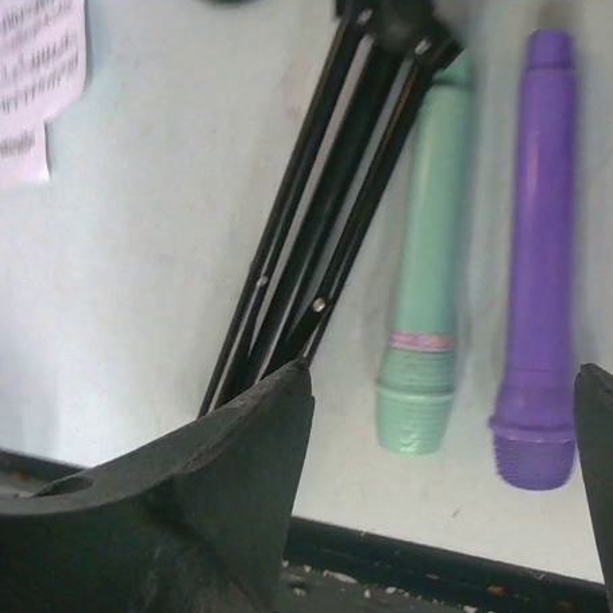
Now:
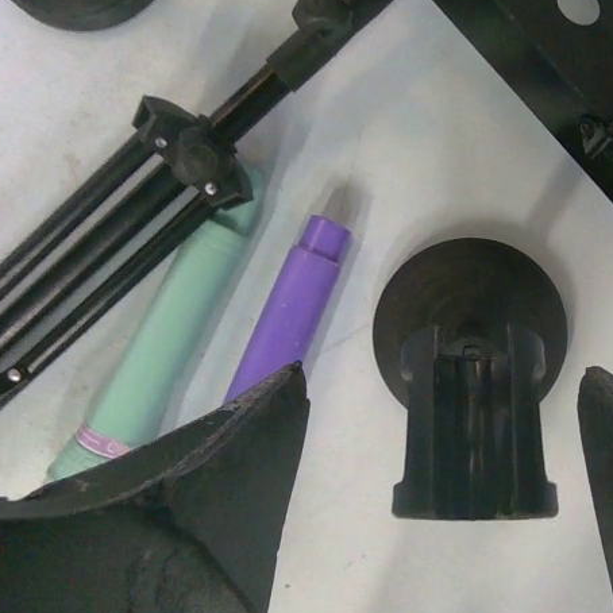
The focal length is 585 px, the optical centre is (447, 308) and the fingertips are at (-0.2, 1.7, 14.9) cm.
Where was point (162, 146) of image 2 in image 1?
[366, 20]
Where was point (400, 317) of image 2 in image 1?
out of view
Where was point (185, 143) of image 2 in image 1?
[388, 0]
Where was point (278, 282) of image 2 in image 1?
[522, 113]
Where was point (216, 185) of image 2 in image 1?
[428, 38]
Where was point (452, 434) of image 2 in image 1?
out of view
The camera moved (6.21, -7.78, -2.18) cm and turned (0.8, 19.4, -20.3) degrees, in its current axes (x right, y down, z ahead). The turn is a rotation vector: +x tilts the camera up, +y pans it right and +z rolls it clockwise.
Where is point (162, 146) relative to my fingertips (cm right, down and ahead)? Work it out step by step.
In image 1: (366, 20)
Lens distortion: small
Corrected for the turn = (366, 20) rotated by (-0.8, -19.4, 20.3) degrees = (270, -39)
Shift in y = -39 - 146 = -185 px
Pixels from centre = -39 - 308 = -347 px
Depth = (focal length * move down - pixels from centre * move ahead) / shift = (585 * (-7.78) - (-347) * (-2.18)) / (-185) = (-4551.3 - 756.46) / (-185) = -5307.76 / (-185) = 28.7 cm
Right of the camera = (x - centre x) * depth / focal length = (162 - 447) * 28.7 / 585 = -14.0 cm
Down from the camera = (y - centre y) * depth / focal length = (146 - 308) * 28.7 / 585 = -7.9 cm
Offset = (right, down, depth) - fingertips = (-14.0, -7.9, 28.7) - (-0.2, 1.7, 14.9) = (-13.8, -9.6, 13.8) cm
Between the fingers? no
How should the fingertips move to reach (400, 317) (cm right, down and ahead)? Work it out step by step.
In image 1: out of view, so can't triangulate
Depth ≈ 33.5 cm
Right of the camera = (x - centre x) * depth / focal length = (400 - 447) * 33.5 / 585 = -2.7 cm
Down from the camera = (y - centre y) * depth / focal length = (317 - 308) * 33.5 / 585 = 0.5 cm
Offset = (right, down, depth) - fingertips = (-2.7, 0.5, 33.5) - (-0.2, 1.7, 14.9) = (-2.5, -1.2, 18.6) cm
Between the fingers? no
